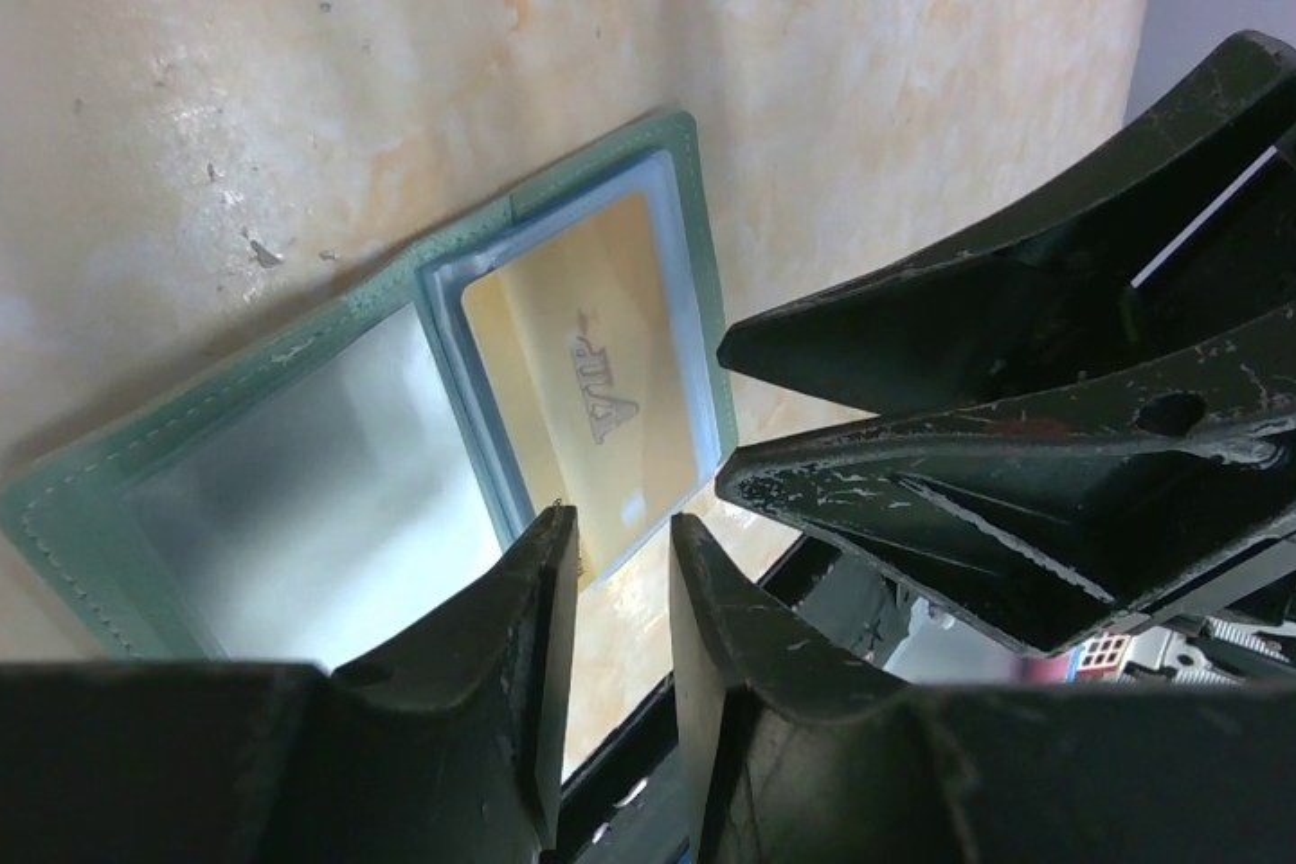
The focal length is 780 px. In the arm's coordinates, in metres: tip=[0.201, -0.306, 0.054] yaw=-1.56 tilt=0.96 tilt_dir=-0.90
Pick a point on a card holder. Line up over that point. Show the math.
Card holder: pixel (76, 513)
Spot straight below the gripper: (505, 487)
Offset right in the image ≈ -0.076 m
Offset up in the image ≈ 0.018 m (measured in the arm's xy plane; from this camera angle, the point appears below the landing spot)
Image right, in the arm's axes = (cos(yaw), sin(yaw)) = (cos(-1.56), sin(-1.56)) = (0.011, -1.000)
Image up, in the arm's axes = (-sin(yaw), cos(yaw)) = (1.000, 0.011)
Move = offset right × image right + offset up × image up = -0.076 × (0.011, -1.000) + 0.018 × (1.000, 0.011) = (0.017, 0.076) m
Target = tip + move = (0.201, -0.306) + (0.017, 0.076) = (0.218, -0.230) m
Distance to move = √(0.017² + 0.076²) = 0.078 m
Lined up to begin with (within 0.02 m)? 0.078 ≥ 0.02, so no
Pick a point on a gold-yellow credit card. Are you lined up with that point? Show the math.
Gold-yellow credit card: pixel (598, 386)
Spot straight below the gripper: (505, 487)
Offset right in the image ≈ 0.027 m
Offset up in the image ≈ 0.018 m
Image right, in the arm's axes = (cos(yaw), sin(yaw)) = (cos(-1.56), sin(-1.56)) = (0.011, -1.000)
Image up, in the arm's axes = (-sin(yaw), cos(yaw)) = (1.000, 0.011)
Move = offset right × image right + offset up × image up = 0.027 × (0.011, -1.000) + 0.018 × (1.000, 0.011) = (0.018, -0.027) m
Target = tip + move = (0.201, -0.306) + (0.018, -0.027) = (0.219, -0.333) m
Distance to move = √(0.018² + (-0.027)²) = 0.032 m
Lined up (within 0.02 m)? 0.032 ≥ 0.02, so no
